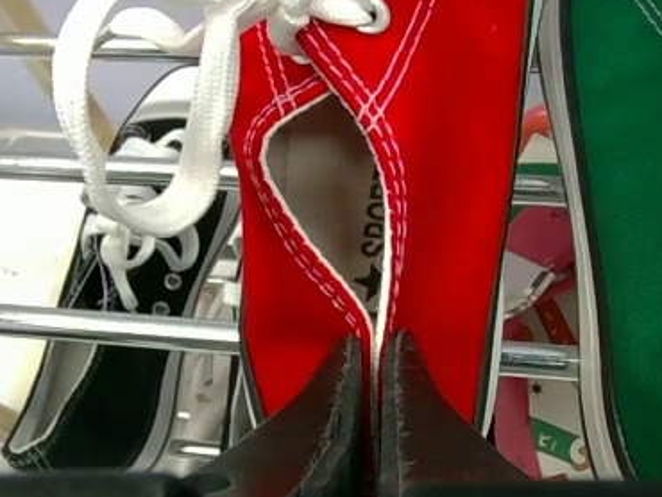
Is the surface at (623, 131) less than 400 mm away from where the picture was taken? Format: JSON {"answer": true}
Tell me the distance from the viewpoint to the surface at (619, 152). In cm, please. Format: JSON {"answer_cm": 17.2}
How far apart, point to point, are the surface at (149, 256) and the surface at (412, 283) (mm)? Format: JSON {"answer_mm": 218}
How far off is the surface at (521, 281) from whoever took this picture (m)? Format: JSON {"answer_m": 0.298}
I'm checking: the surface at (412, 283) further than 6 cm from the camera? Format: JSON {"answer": true}
